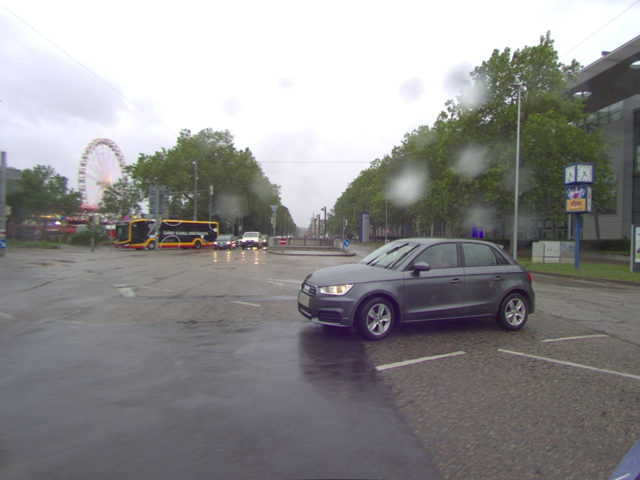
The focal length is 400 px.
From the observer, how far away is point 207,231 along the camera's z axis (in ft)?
161

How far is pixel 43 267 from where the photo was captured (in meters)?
17.2

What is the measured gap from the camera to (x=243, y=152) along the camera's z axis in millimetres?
58880

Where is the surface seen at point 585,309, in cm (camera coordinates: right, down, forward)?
(570, 143, 827)

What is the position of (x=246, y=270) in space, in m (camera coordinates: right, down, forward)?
(-2.52, 1.01, 13.81)

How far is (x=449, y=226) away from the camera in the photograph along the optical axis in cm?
3442

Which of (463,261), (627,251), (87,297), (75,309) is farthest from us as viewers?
(627,251)

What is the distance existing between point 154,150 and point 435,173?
36.0m

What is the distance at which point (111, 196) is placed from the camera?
48.7 m

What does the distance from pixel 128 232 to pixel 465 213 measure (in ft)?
107

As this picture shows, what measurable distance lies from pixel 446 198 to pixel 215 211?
154ft

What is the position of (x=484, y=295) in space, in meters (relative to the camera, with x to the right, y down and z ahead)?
(2.49, 0.81, 5.91)

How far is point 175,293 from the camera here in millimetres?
9078

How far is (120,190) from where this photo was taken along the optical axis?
50.1 m

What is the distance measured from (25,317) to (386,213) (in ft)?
178

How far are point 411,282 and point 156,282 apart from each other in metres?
7.60

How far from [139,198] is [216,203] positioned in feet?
45.0

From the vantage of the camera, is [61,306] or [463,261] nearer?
[463,261]

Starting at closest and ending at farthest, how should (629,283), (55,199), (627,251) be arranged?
(629,283), (627,251), (55,199)

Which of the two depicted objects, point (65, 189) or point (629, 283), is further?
point (65, 189)

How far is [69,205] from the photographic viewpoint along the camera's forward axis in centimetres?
5563

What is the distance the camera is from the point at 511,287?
6.06 metres

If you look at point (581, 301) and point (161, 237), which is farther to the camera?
point (161, 237)
